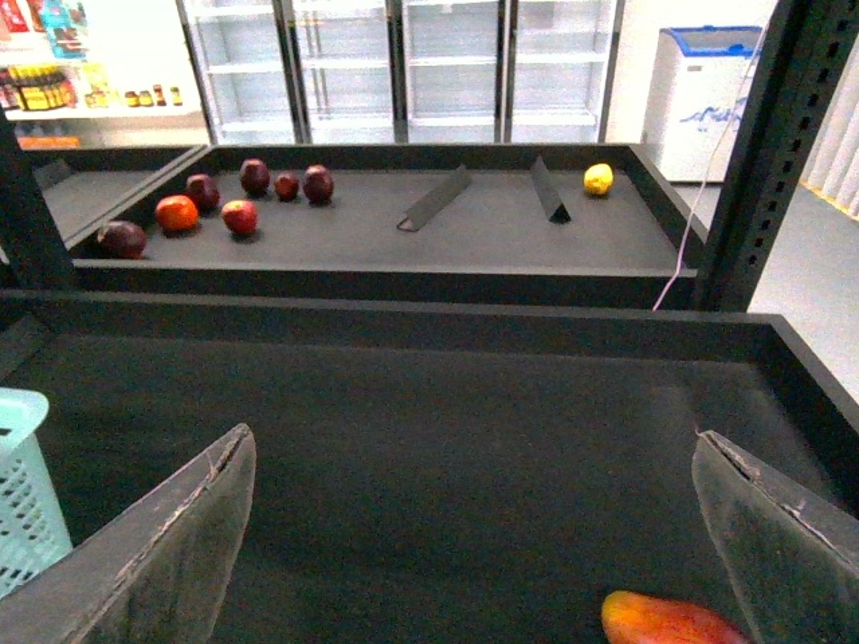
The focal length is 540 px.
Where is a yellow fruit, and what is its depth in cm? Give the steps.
Location: (597, 179)
Opposite edges: (598, 164), (598, 197)
Apparent size = 197 − 164 = 33 px
Physical size ≈ 8.3 cm
Distance from the camera = focal length × physical size ÷ apparent size = 540 × 8.3 ÷ 33 = 135.8 cm
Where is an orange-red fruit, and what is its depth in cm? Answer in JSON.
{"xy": [671, 621], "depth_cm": 42.9}
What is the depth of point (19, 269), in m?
0.863
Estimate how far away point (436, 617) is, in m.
0.477
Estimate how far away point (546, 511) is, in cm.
57.3
